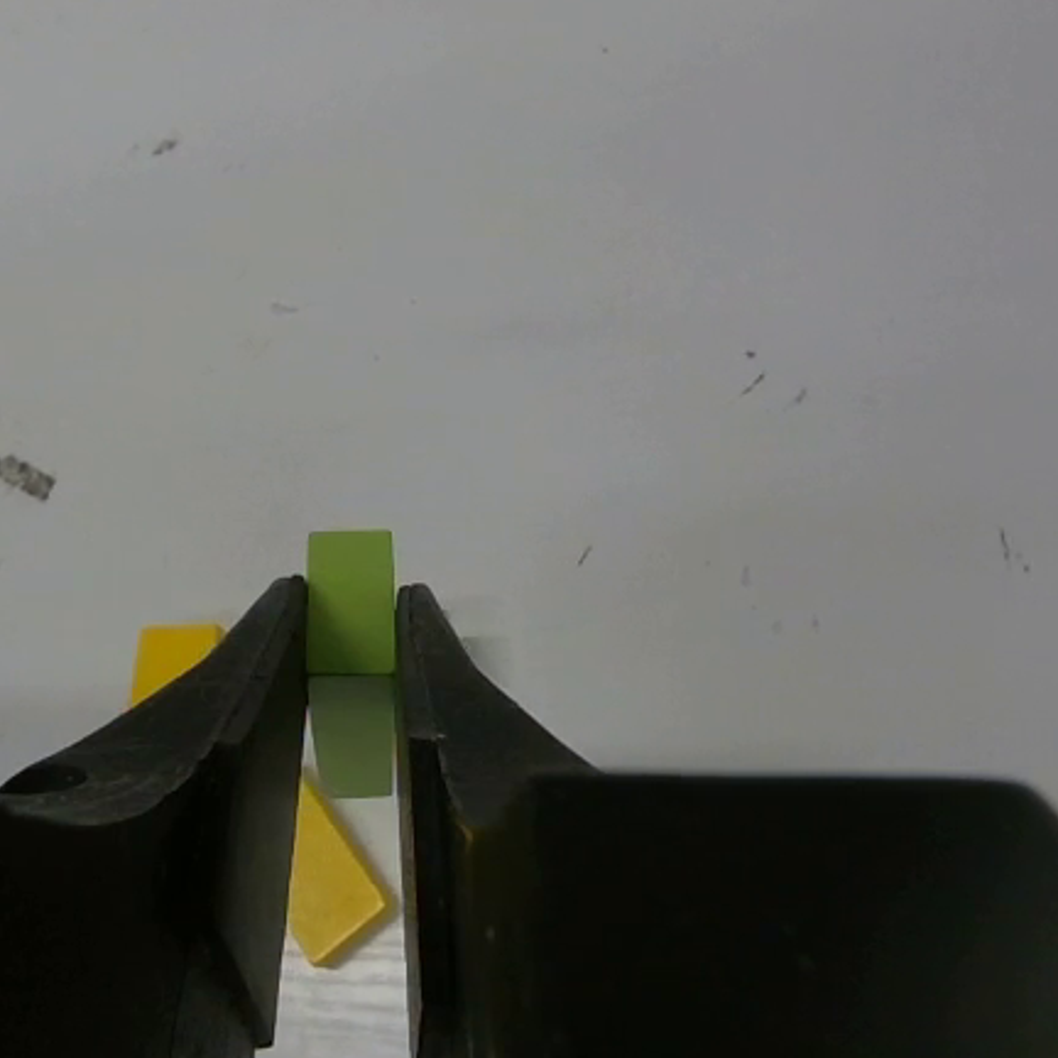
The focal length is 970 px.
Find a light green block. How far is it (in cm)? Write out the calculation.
Position in the image: (348, 564)
Endpoints: (309, 603), (393, 603)
Span in pixels = 393 − 309 = 84 px
Physical span ≈ 1.2 cm
Distance = focal length × physical span / span in pixels = 970 × 1.2 / 84 = 13.9 cm
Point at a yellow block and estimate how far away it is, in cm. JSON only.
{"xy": [167, 650], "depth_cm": 28.0}
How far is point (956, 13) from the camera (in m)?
0.364
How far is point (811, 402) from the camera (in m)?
0.300
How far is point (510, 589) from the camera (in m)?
0.292
